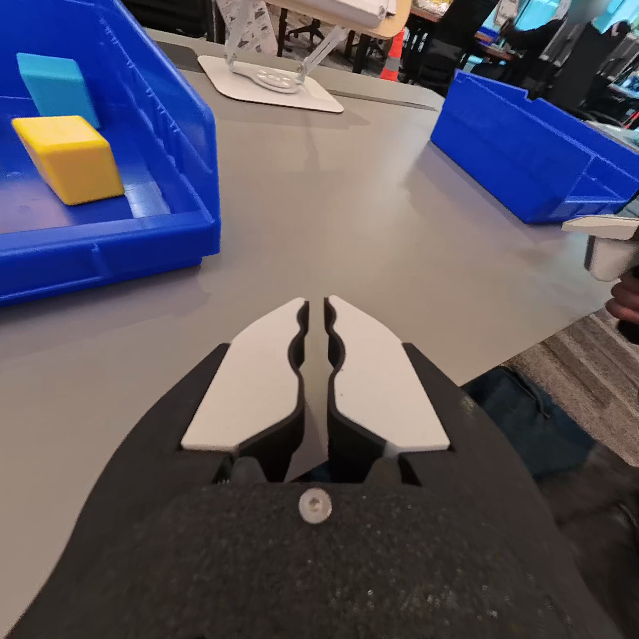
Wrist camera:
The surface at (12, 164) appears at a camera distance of 21.1 centimetres.
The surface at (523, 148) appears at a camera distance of 38.7 centimetres.
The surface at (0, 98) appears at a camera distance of 25.4 centimetres.
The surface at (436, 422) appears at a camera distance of 6.8 centimetres.
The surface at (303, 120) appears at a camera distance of 42.4 centimetres.
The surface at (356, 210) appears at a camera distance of 31.1 centimetres.
